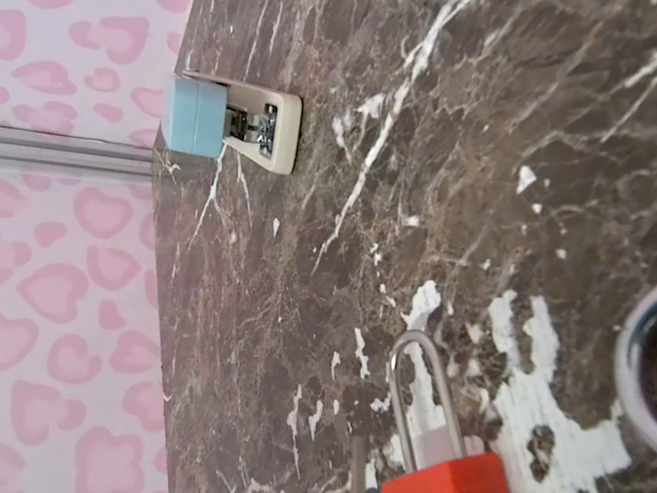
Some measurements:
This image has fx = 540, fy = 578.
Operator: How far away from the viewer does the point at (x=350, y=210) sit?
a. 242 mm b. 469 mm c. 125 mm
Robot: a
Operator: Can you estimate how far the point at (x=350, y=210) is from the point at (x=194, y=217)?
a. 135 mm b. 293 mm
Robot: b
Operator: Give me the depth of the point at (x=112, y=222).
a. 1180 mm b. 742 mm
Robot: b
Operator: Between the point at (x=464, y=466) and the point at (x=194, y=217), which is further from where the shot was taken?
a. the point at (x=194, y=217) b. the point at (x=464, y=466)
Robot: a
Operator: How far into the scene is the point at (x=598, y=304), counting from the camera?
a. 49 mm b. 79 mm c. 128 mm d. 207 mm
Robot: c
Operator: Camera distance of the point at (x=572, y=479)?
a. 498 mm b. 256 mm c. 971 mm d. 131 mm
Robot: d
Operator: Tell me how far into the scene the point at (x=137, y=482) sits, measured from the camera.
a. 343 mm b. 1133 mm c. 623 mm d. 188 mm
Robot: c
